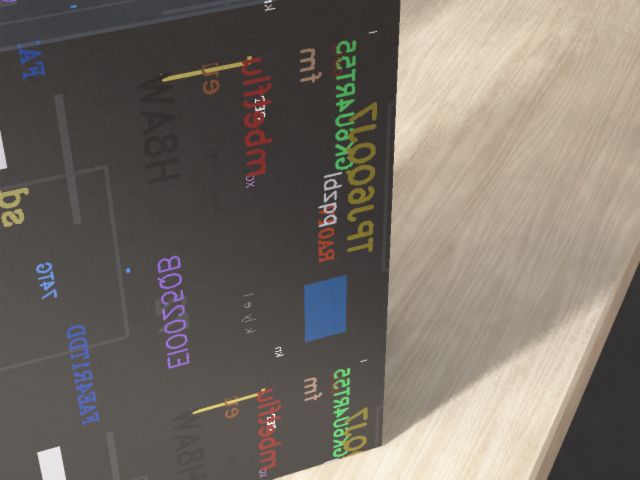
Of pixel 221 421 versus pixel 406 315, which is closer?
pixel 221 421

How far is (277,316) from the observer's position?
0.423 metres

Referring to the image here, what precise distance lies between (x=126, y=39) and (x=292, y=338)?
0.134 m

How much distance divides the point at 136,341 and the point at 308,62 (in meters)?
0.109

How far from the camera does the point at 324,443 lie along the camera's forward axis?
47.0 centimetres

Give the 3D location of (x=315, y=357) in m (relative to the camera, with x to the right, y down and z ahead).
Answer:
(-0.002, 0.042, 0.441)

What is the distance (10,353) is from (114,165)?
72 millimetres

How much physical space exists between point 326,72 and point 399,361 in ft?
0.604

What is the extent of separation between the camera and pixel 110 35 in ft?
1.108

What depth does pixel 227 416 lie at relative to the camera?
44.2 cm

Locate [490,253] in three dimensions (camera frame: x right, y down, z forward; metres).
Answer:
(0.079, 0.006, 0.580)

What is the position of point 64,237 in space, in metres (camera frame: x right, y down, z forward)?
(-0.076, -0.001, 0.371)

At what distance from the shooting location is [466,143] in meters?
0.653

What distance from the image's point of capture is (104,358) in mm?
404

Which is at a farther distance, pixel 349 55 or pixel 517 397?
pixel 517 397

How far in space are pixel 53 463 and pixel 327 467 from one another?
0.108 m

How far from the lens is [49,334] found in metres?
0.390

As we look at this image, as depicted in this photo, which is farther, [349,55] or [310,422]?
[310,422]

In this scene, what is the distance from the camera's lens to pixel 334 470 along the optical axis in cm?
47.6

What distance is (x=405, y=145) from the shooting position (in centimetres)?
65.2

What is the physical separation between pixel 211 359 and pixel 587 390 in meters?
0.897

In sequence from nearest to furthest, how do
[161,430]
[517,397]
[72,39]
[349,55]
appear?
[72,39]
[349,55]
[161,430]
[517,397]

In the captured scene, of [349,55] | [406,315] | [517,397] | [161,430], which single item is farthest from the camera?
[406,315]
